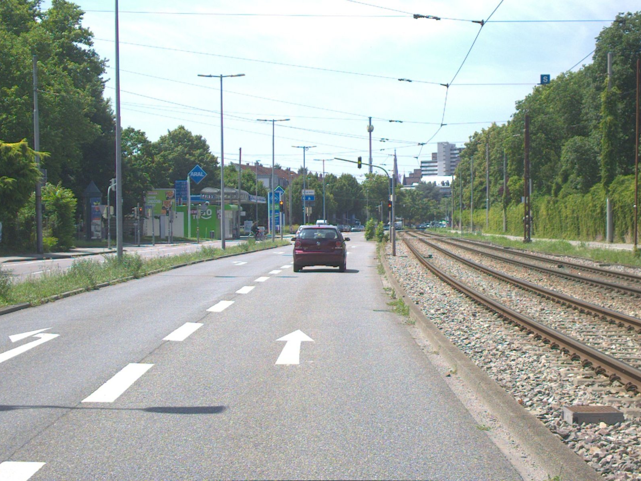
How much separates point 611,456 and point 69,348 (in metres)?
9.27

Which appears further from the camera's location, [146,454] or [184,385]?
[184,385]

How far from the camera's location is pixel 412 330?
19960 millimetres

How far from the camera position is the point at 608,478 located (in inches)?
295

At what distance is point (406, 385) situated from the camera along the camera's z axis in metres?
12.7

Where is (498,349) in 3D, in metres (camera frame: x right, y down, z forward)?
(2.04, 1.23, 15.67)

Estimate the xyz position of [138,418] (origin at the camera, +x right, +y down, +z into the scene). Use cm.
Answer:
(-137, 133, 1032)

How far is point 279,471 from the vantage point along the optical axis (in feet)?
26.6

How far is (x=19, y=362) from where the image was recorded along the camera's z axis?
1434 centimetres

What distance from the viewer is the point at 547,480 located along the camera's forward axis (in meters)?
7.98

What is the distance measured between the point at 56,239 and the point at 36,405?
68720 mm

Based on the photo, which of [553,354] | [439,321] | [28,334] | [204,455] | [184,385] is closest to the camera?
[204,455]

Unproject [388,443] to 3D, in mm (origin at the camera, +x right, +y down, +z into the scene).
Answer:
(457, 1359, 9242)

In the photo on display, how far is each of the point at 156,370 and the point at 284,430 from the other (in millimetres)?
4042

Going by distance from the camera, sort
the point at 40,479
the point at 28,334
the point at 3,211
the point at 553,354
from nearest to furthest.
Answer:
1. the point at 40,479
2. the point at 553,354
3. the point at 28,334
4. the point at 3,211

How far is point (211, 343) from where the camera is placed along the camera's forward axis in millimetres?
17190

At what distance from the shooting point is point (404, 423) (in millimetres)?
10139

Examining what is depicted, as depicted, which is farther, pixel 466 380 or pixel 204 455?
pixel 466 380

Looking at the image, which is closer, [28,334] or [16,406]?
[16,406]

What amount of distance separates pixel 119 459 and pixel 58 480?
68cm

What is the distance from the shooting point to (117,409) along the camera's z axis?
10.7 meters

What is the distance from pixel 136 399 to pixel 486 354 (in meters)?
4.95

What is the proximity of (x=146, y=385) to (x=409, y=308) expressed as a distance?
480 inches
